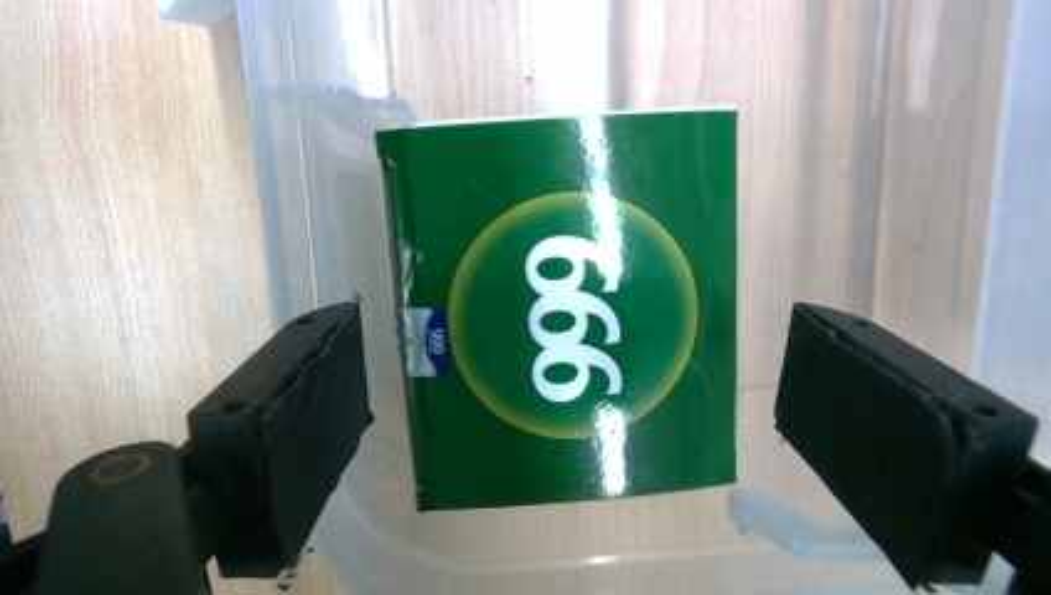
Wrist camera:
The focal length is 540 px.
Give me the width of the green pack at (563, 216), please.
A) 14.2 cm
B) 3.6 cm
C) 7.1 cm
C) 7.1 cm
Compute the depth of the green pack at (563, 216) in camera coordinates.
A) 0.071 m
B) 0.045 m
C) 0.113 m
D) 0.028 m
C) 0.113 m
